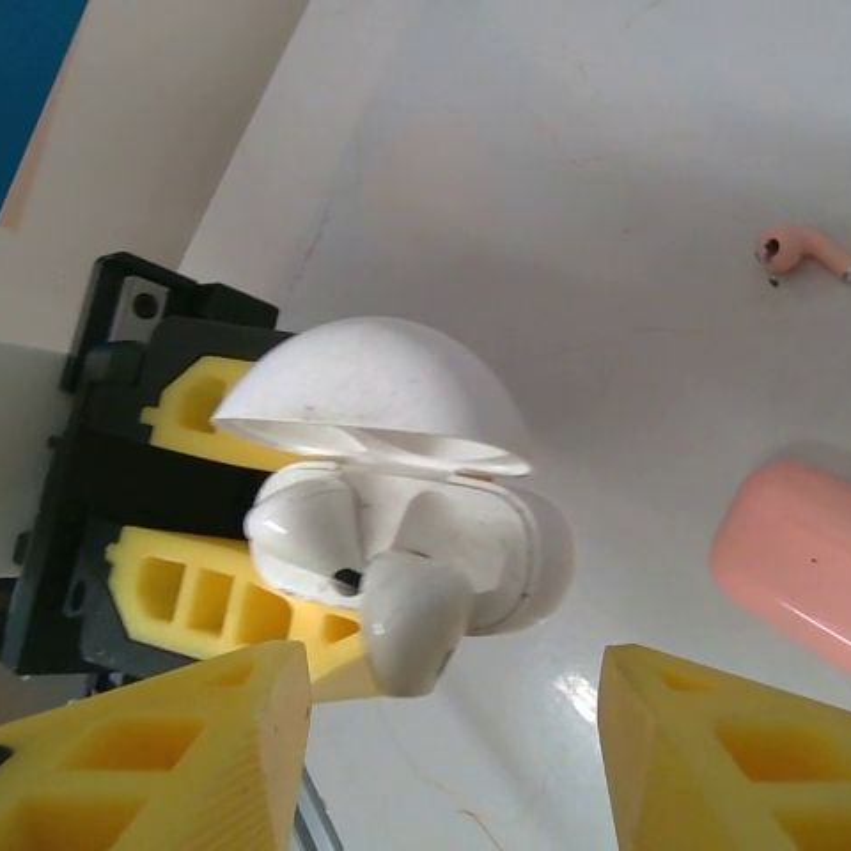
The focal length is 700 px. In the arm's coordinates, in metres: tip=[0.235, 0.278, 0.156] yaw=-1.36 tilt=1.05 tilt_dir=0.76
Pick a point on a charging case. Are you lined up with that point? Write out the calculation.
Charging case: at (387, 406)
Where the gripper would land, going straight down: (800, 686)
Offset right in the picture ≈ -0.003 m
Offset up in the picture ≈ 0.037 m
Picture right, in the arm's axes = (cos(yaw), sin(yaw)) = (cos(-1.36), sin(-1.36)) = (0.209, -0.978)
Picture up, in the arm's axes = (-sin(yaw), cos(yaw)) = (0.978, 0.209)
Move = offset right · picture right + offset up · picture up = -0.003 · (0.209, -0.978) + 0.037 · (0.978, 0.209) = (0.036, 0.011) m
Goal = tip + move = (0.235, 0.278) + (0.036, 0.011) = (0.271, 0.289) m
Distance to move = √(0.036² + 0.011²) = 0.038 m
Lined up (within 0.02 m)? 0.038 ≥ 0.02, so no
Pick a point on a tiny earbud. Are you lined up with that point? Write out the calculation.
Tiny earbud: at (780, 247)
Where the gripper would land, going straight down: (800, 686)
Offset right in the picture ≈ 0.023 m (as if seen from straight overhead; perspective puts the point's pixel left of the landing spot)
Offset up in the picture ≈ 0.125 m
Picture right, in the arm's axes = (cos(yaw), sin(yaw)) = (cos(-1.36), sin(-1.36)) = (0.209, -0.978)
Picture up, in the arm's axes = (-sin(yaw), cos(yaw)) = (0.978, 0.209)
Move = offset right · picture right + offset up · picture up = 0.023 · (0.209, -0.978) + 0.125 · (0.978, 0.209) = (0.127, 0.004) m
Goal = tip + move = (0.235, 0.278) + (0.127, 0.004) = (0.362, 0.282) m
Distance to move = √(0.127² + 0.004²) = 0.127 m
Lined up (within 0.02 m)? 0.127 ≥ 0.02, so no
